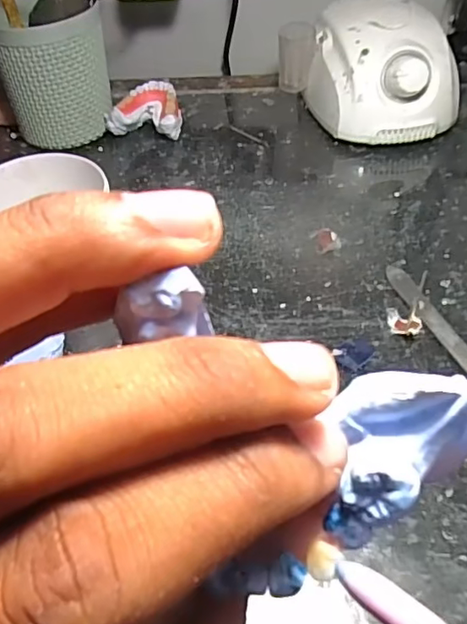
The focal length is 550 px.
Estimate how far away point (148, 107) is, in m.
0.48
